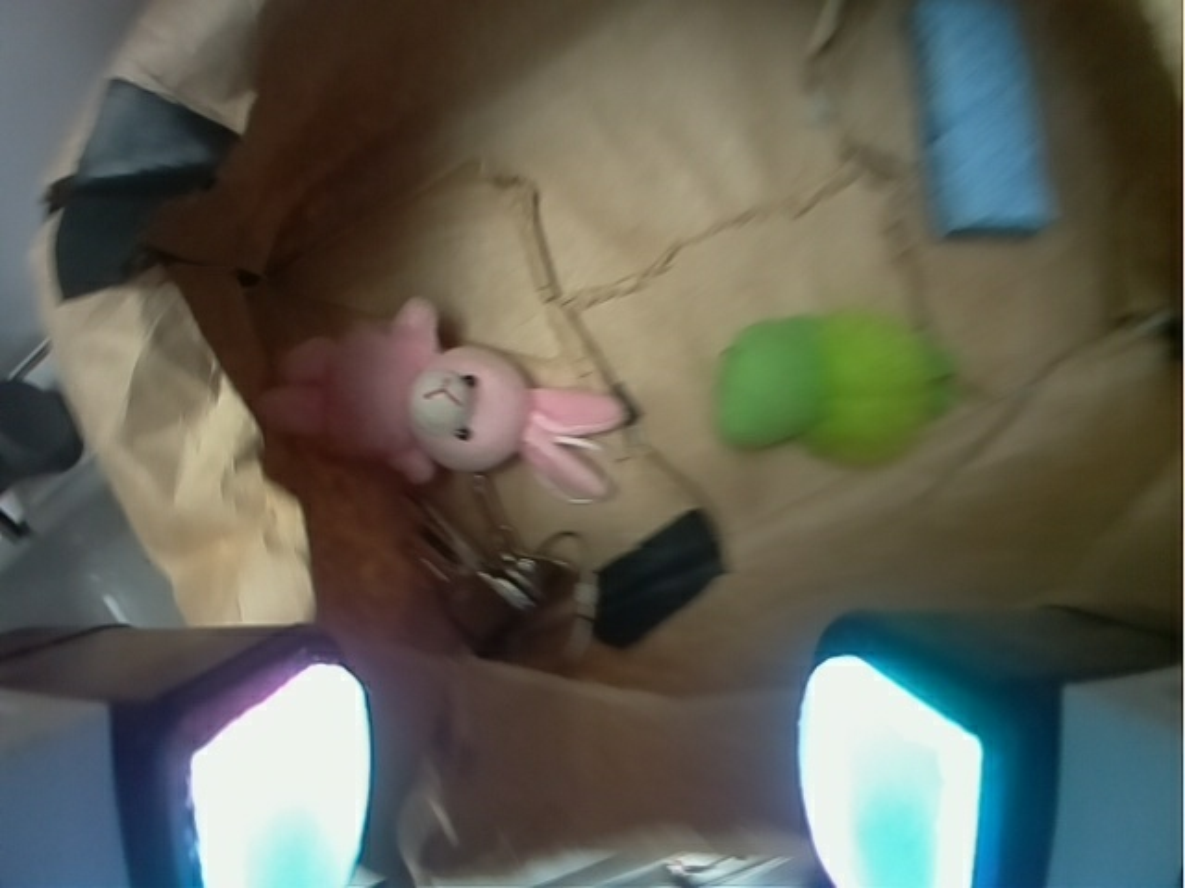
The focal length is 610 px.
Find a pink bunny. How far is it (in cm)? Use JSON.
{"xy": [413, 406], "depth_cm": 17.0}
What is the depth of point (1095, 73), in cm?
15.5
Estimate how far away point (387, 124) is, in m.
0.188
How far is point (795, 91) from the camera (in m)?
0.181
